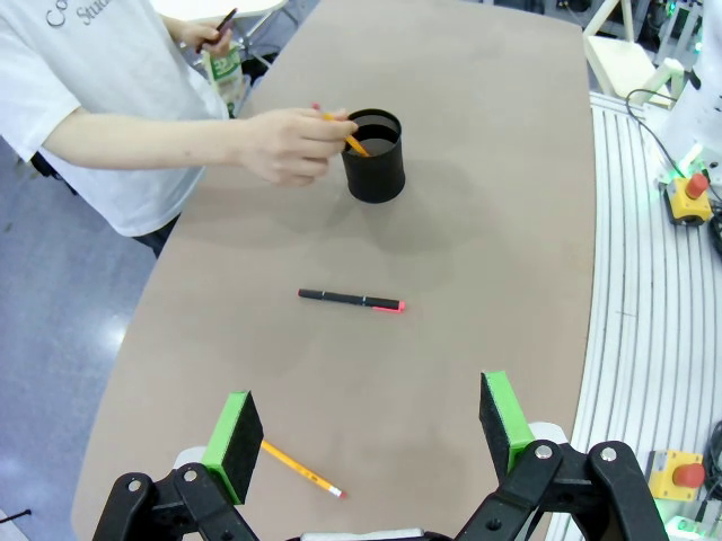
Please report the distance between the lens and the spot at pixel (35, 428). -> The camera is 146.8 cm from the spot at pixel (35, 428).
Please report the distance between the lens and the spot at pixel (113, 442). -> The camera is 46.6 cm from the spot at pixel (113, 442).
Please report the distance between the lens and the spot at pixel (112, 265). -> The camera is 176.6 cm from the spot at pixel (112, 265).
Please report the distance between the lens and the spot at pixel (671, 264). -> The camera is 59.6 cm from the spot at pixel (671, 264).
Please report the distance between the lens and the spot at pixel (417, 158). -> The camera is 58.1 cm from the spot at pixel (417, 158).
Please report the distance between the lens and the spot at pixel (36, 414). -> The camera is 149.7 cm from the spot at pixel (36, 414).
